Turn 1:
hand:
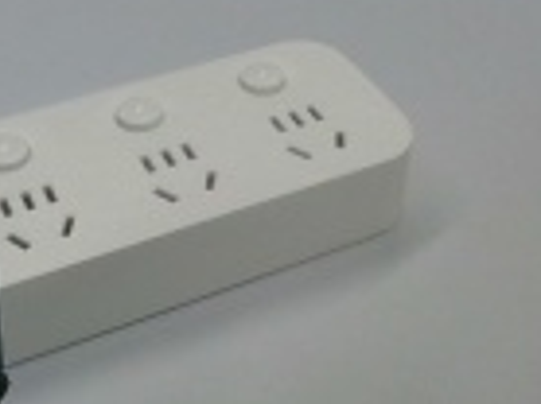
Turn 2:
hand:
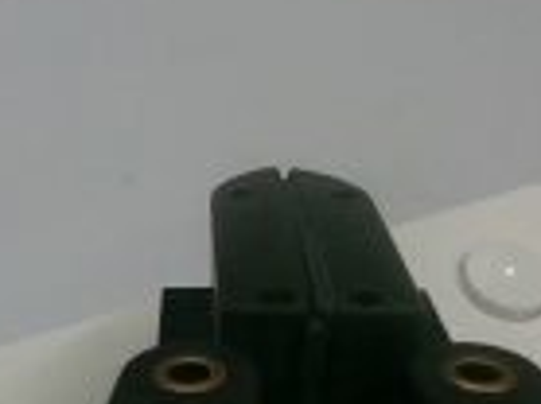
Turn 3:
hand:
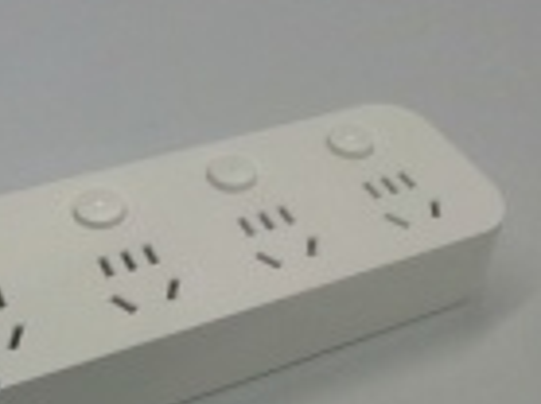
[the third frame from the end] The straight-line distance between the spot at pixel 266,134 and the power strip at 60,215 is 0.068 m.
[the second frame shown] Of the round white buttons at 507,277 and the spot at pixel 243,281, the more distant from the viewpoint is the round white buttons at 507,277.
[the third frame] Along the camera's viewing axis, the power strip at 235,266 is 0.230 m out.
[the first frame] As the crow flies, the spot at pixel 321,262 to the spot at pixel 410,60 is 0.119 m.
